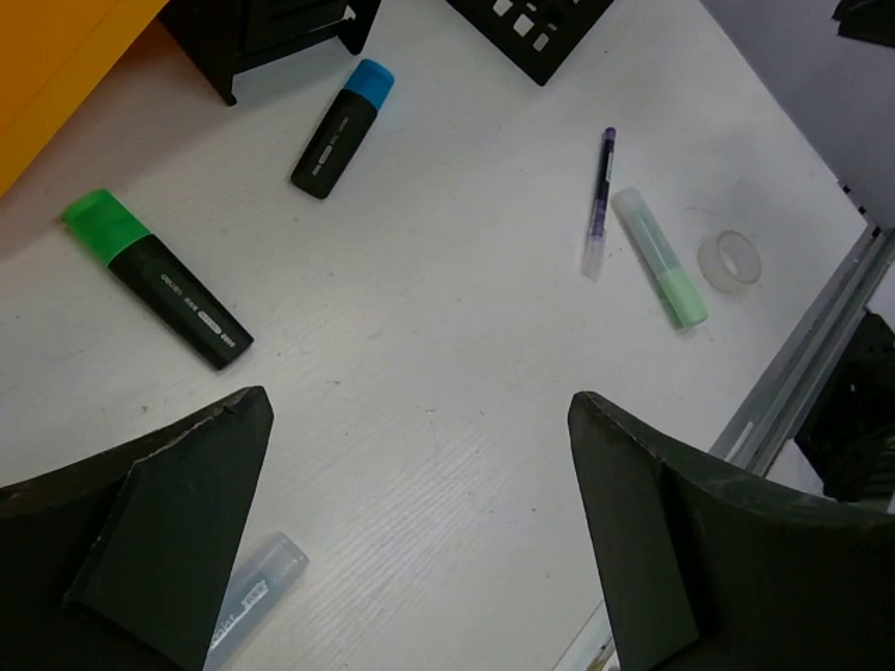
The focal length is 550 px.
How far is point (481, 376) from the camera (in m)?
0.34
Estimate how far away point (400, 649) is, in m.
0.27
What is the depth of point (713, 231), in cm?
47.8
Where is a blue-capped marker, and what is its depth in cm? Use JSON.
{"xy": [343, 129], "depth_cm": 33.5}
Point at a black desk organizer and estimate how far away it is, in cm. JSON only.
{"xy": [228, 35], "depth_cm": 28.8}
